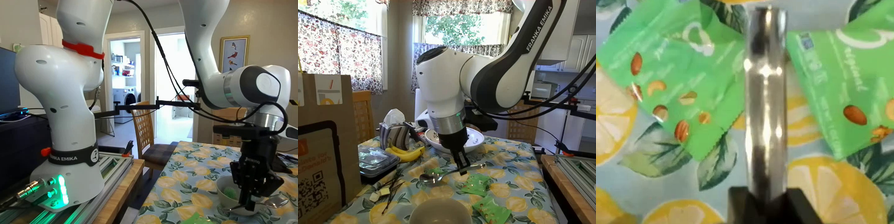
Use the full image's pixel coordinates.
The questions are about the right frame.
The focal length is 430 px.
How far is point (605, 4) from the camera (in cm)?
30.8
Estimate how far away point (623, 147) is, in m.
0.302
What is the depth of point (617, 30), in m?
0.286
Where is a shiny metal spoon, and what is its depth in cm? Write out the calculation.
Location: (766, 101)
Edge pixels: (765, 6), (765, 202)
Apparent size = 202 - 6 = 196 px
True size ≈ 7.2 cm
Depth = focal length · true size / apparent size = 430 · 7.2 / 196 = 15.8 cm
